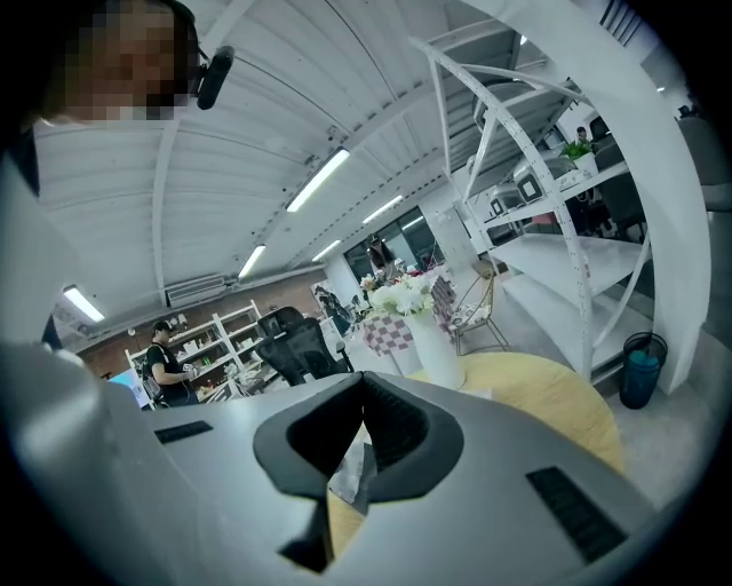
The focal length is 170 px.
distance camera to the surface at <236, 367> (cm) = 166
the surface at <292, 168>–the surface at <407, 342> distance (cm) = 257
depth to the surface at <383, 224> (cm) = 493
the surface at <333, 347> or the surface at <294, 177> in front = surface at <294, 177>
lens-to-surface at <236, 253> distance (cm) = 314
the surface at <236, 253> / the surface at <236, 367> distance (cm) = 257
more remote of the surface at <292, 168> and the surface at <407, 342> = surface at <292, 168>
